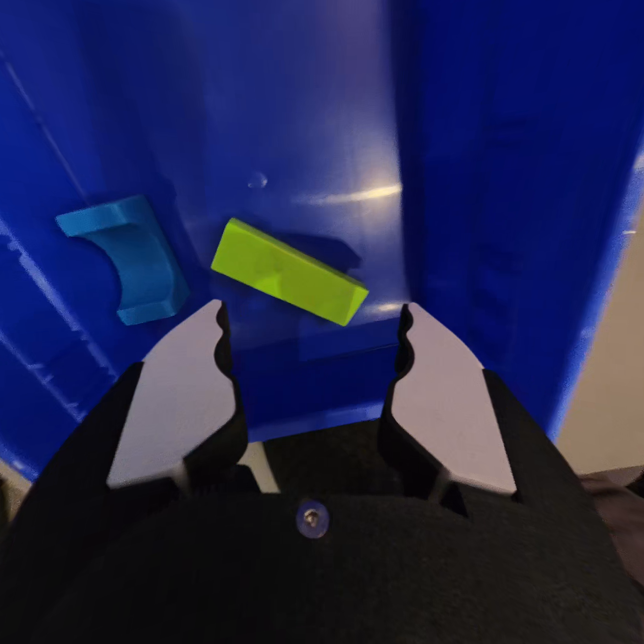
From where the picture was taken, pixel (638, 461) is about 33.8 cm away.
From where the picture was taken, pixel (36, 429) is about 11.4 cm away.
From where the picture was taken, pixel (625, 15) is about 6.5 cm away.
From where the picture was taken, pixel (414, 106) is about 14.4 cm away.
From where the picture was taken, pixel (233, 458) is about 7.5 cm away.
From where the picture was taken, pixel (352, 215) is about 16.8 cm away.
